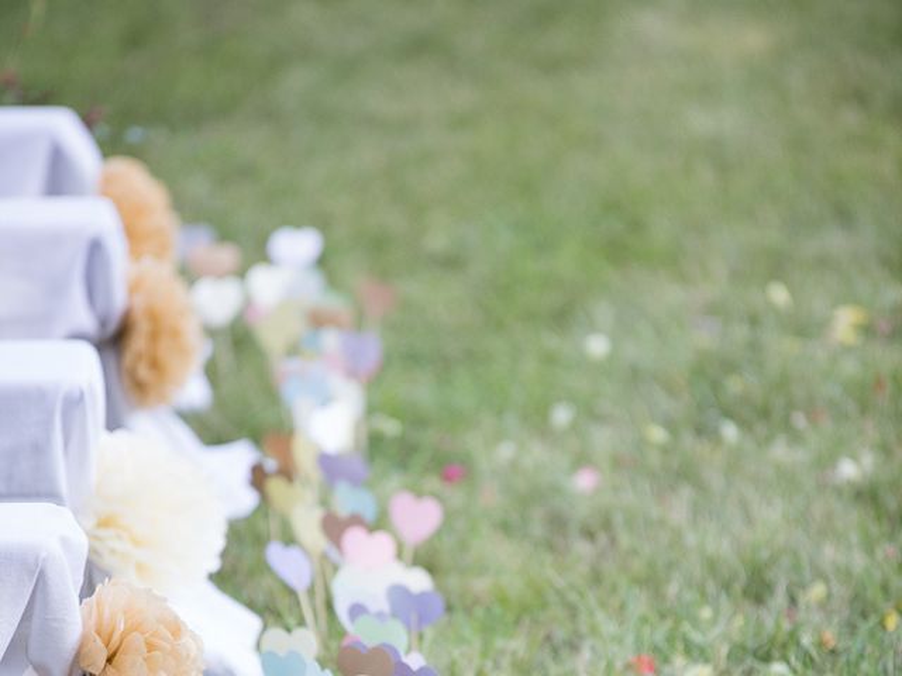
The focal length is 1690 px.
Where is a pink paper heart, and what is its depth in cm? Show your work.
Location: (415, 516)
Edge pixels: (392, 499), (434, 531)
Apparent size = sqrt((434 - 392)^2 + (531 - 499)^2) = 53 px
Physical size: about 7.8 cm
Depth = focal length * physical size / apparent size = 1690 * 7.8 / 53 = 248.7 cm
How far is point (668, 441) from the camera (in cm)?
302.1
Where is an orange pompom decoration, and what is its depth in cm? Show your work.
Location: (158, 334)
Edge pixels: (157, 404), (158, 261)
Apparent size = sqrt((158 - 157)^2 + (404 - 261)^2) = 143 px
Physical size: about 22.4 cm
Depth = focal length * physical size / apparent size = 1690 * 22.4 / 143 = 264.7 cm
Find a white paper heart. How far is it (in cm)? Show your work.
Location: (374, 587)
Edge pixels: (333, 597), (427, 573)
Apparent size = sqrt((427 - 333)^2 + (597 - 573)^2) = 97 px
Physical size: about 13.2 cm
Depth = focal length * physical size / apparent size = 1690 * 13.2 / 97 = 230.0 cm
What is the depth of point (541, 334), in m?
3.458
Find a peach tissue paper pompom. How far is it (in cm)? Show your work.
Location: (152, 516)
Edge pixels: (104, 435), (192, 585)
Apparent size = sqrt((192 - 104)^2 + (585 - 435)^2) = 174 px
Physical size: about 22.5 cm
Depth = focal length * physical size / apparent size = 1690 * 22.5 / 174 = 218.5 cm
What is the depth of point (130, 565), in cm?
214.4
